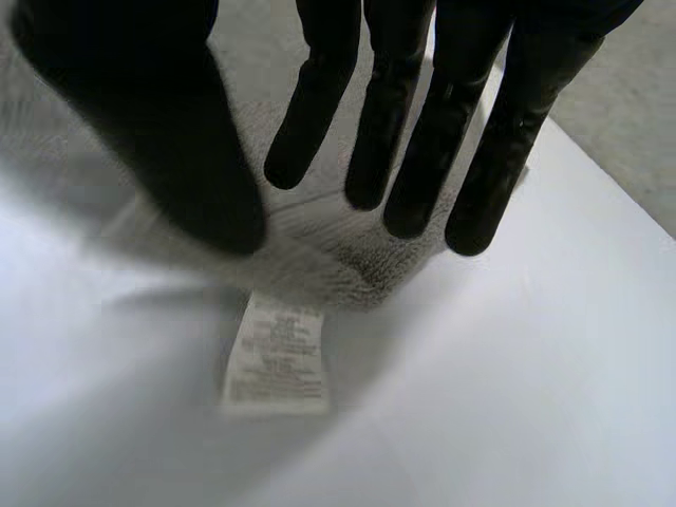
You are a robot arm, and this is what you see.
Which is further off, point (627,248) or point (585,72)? point (585,72)
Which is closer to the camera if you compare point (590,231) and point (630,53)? point (590,231)
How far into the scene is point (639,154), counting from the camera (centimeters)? 52.6
